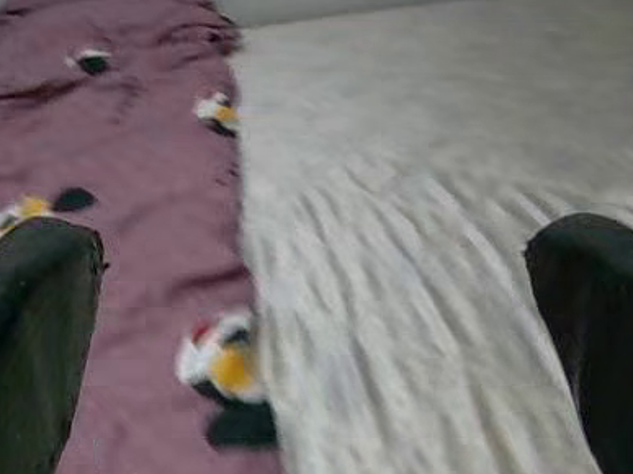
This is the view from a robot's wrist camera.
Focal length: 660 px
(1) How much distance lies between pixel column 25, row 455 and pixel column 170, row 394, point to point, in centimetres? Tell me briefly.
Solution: Looks like 41 cm.
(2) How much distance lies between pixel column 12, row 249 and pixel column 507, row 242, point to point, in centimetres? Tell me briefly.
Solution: Looks like 59 cm.
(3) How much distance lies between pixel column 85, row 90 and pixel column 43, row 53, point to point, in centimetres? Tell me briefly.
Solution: Looks like 14 cm.
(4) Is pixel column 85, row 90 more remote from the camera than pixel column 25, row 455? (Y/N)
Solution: Y
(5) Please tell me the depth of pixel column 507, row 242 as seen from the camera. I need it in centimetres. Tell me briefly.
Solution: Estimated at 63 cm.
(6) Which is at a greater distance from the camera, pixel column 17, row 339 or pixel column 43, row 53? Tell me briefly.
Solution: Pixel column 43, row 53, by depth.
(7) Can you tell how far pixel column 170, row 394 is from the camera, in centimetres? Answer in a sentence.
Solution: Pixel column 170, row 394 sits about 47 cm away.
